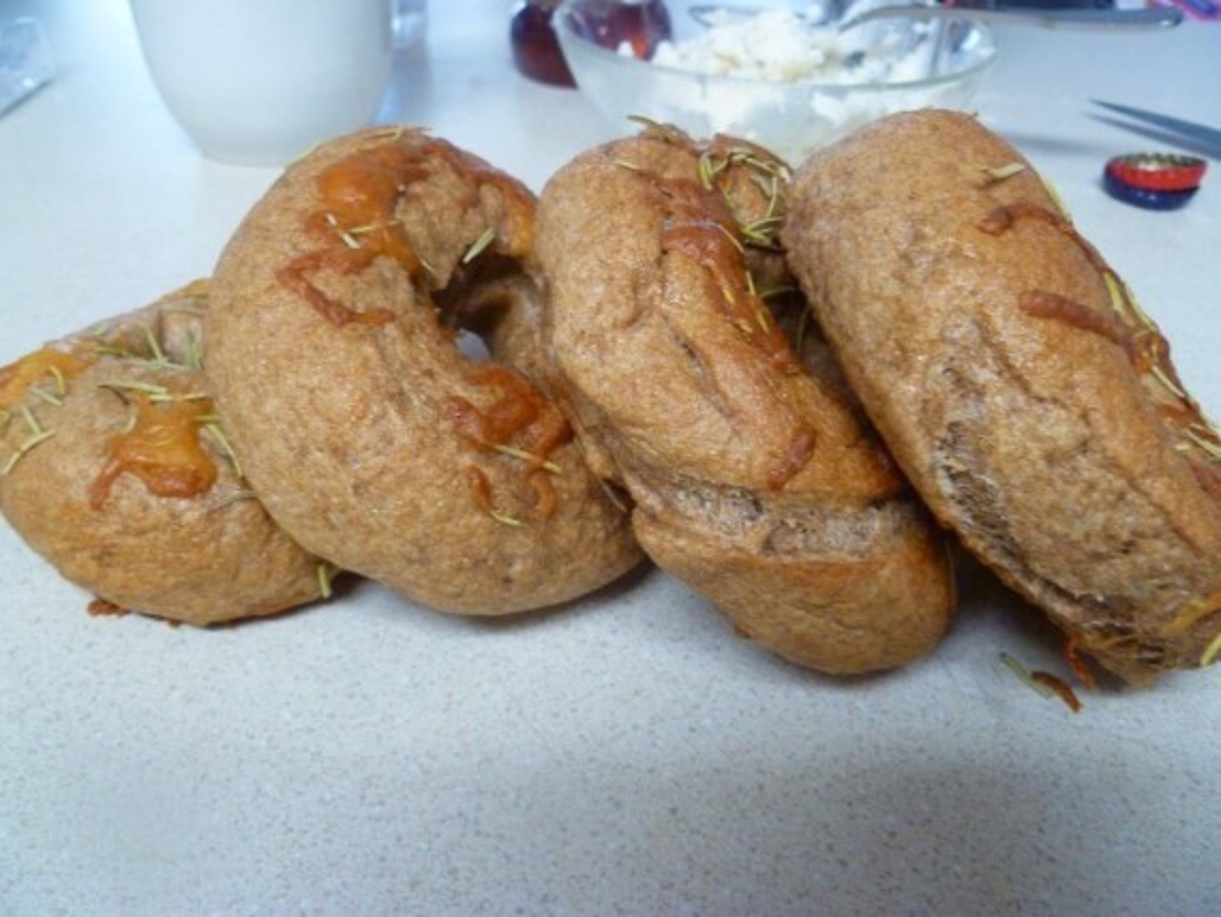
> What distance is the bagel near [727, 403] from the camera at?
Approximately 0.281 meters.
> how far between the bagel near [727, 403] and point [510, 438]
Somewhere around 0.046 meters.
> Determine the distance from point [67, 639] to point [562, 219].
It's about 0.128 meters.
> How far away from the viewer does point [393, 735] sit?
Around 0.309 meters.
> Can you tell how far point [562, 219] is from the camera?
Somewhere near 0.305 meters.
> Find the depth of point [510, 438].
0.305 meters or so.
